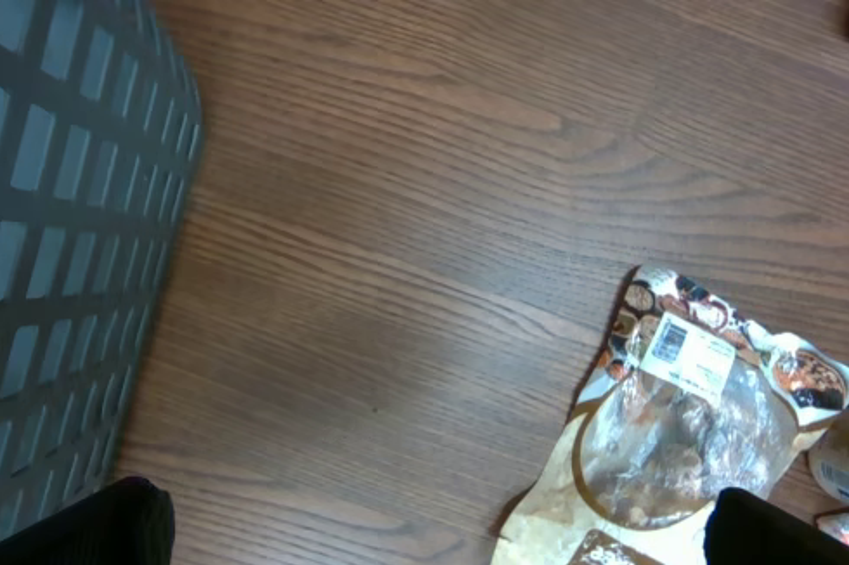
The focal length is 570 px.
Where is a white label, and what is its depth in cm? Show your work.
Pixel: (688, 356)
Opposite edges: (653, 339), (726, 376)
Apparent size = √((726 - 653)² + (376 - 339)²) = 82 px
Real size ≈ 4.8 cm
Distance = focal length · real size / apparent size = 570 · 4.8 / 82 = 33.4 cm
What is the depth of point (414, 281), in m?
0.367
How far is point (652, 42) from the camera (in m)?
0.366
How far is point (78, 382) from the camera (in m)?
0.266
